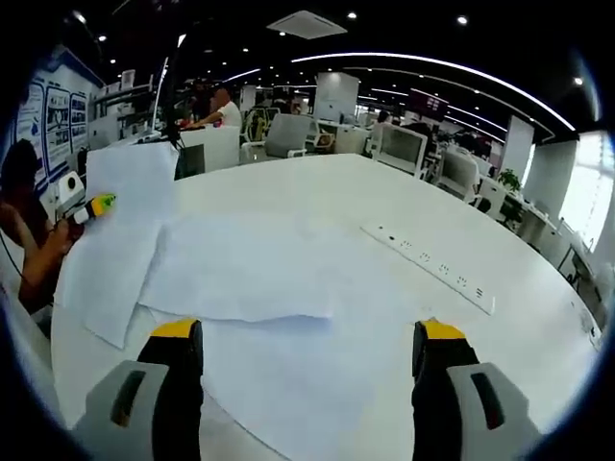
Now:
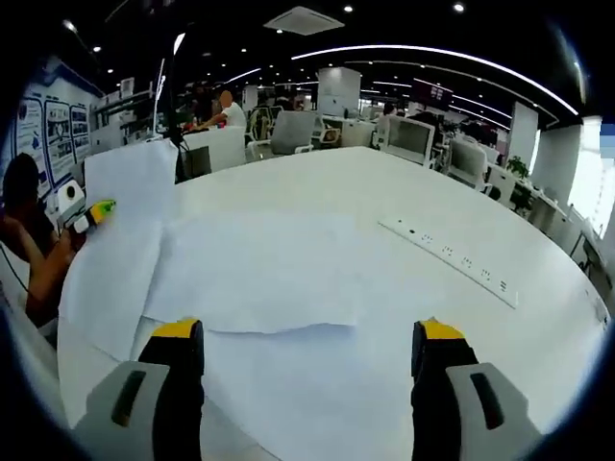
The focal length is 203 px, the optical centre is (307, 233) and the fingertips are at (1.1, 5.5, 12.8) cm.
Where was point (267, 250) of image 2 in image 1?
[255, 248]
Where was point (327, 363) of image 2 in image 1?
[304, 351]
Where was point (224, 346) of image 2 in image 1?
[211, 333]
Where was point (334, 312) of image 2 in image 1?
[313, 306]
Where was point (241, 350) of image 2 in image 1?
[226, 336]
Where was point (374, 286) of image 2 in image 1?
[351, 285]
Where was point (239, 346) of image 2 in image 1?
[225, 332]
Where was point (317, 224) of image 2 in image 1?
[303, 226]
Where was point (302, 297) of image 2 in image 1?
[284, 291]
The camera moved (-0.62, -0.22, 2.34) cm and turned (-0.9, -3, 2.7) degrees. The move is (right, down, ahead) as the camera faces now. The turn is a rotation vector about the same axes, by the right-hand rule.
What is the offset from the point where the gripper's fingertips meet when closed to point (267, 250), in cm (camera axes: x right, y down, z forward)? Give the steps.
Same point in image 1: (255, 248)
Lens distortion: small
With the camera's turn undone = (255, 248) rotated by (0.9, 3, -2.7) degrees = (267, 247)
Shift in y = 247 - 250 = -3 px, too small to triangulate
Depth ~ 26.7 cm
Right of the camera ~ -5.4 cm
Down from the camera ~ 2.3 cm
From the fingertips = (right, down, depth) - fingertips = (-5.4, 2.3, 26.7) - (1.1, 5.5, 12.8) = (-6.5, -3.2, 13.9) cm
Between the fingers? no
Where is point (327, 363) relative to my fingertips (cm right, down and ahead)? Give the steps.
Same point in image 1: (304, 351)
Lens distortion: too large to triangulate
Depth ~ 14.6 cm
Right of the camera ~ 1.6 cm
Down from the camera ~ 11.1 cm
From the fingertips = (right, down, depth) - fingertips = (1.6, 11.1, 14.6) - (1.1, 5.5, 12.8) = (0.5, 5.6, 1.8) cm
Between the fingers? no
